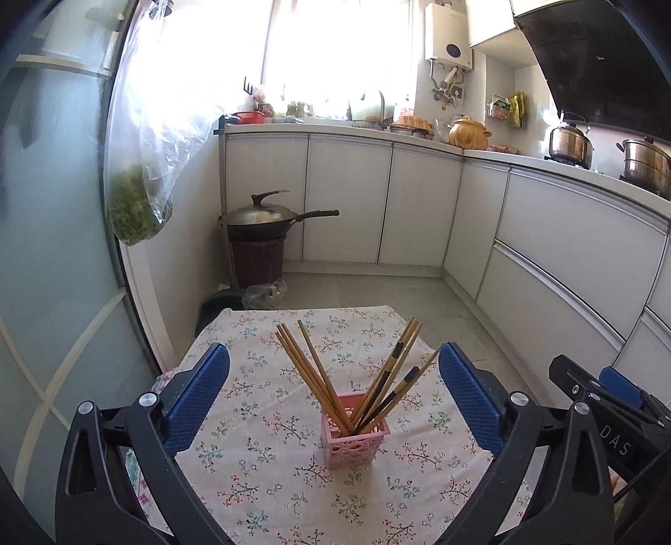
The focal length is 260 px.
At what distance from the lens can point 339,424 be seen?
302 mm

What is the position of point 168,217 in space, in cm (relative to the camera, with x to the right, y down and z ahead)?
(-21.4, -7.2, 27.6)

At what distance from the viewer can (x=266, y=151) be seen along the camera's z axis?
1.086m

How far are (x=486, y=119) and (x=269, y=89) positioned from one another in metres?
1.472

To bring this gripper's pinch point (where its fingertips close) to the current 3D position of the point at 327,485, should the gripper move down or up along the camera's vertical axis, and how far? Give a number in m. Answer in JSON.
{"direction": "down", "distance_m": 0.262}

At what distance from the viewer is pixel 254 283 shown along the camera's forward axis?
3.628ft

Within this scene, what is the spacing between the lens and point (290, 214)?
3.375ft

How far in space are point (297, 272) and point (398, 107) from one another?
134.2cm

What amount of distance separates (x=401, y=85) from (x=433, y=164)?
33.00 inches

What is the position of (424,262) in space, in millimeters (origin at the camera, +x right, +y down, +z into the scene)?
(512, -65, 1432)

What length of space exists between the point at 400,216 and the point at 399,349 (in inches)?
42.88

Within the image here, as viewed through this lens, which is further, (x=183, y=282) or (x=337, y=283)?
(x=337, y=283)

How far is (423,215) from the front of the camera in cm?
129.3

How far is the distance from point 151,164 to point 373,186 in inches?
43.47

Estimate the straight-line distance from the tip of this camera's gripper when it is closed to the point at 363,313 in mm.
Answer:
530

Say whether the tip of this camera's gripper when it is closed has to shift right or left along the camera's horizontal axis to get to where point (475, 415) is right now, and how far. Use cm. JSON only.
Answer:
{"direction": "right", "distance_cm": 5.3}

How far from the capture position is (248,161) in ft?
3.594

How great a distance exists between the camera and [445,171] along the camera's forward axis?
3.896 ft

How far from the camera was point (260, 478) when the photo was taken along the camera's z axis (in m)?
0.269

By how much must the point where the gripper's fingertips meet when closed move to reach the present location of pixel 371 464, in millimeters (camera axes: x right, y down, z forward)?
(54, 250, 177)

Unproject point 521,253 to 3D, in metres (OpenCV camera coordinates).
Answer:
(0.706, -0.079, 0.795)

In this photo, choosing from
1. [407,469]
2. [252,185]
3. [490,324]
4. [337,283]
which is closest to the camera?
[407,469]

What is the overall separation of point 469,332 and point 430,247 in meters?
0.547

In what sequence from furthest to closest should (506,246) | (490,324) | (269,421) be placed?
(490,324) → (506,246) → (269,421)

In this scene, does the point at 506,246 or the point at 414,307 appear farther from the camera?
the point at 414,307

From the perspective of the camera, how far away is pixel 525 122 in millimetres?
1124

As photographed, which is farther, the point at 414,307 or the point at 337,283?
the point at 337,283
